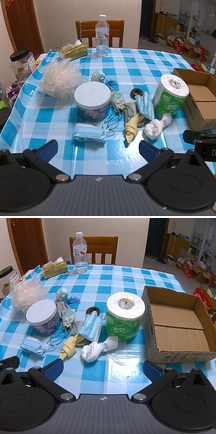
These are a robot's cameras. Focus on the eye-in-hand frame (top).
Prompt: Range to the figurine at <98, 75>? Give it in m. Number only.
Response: 0.432

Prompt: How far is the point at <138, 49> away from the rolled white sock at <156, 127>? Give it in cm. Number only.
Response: 57.4

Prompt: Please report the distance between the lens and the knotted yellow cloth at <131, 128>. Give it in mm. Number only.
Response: 310

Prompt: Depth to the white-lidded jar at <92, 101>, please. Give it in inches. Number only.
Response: 12.2

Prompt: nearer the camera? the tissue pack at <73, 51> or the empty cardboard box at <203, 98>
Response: empty cardboard box

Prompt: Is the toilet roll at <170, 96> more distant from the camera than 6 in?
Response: yes

